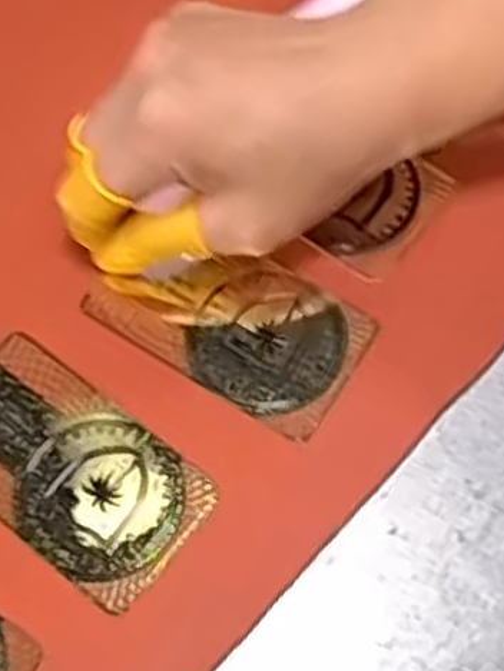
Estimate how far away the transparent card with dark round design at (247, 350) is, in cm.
33.4
